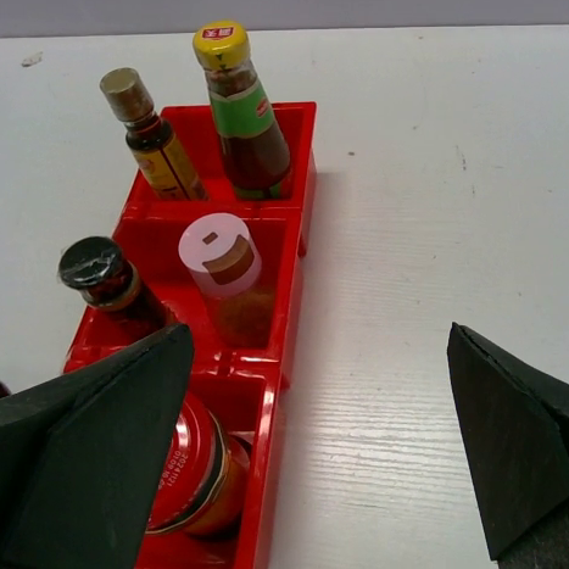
**What's the actual width across the yellow-capped bottle at pixel (256, 151), in millimeters? Return JSON.**
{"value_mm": 38}

**At what distance from the camera does the yellow-capped bottle at pixel (256, 151) appear, in millimeters? Return JSON.**
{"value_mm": 335}

**Which is further into the scene, the red tray at pixel (239, 383) or the red-lidded jar at pixel (199, 501)? Return JSON.**
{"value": "red tray"}

**Estimate the actual length of the yellow-capped bottle at pixel (256, 151). I need it in millimeters. Return JSON.**
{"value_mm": 121}

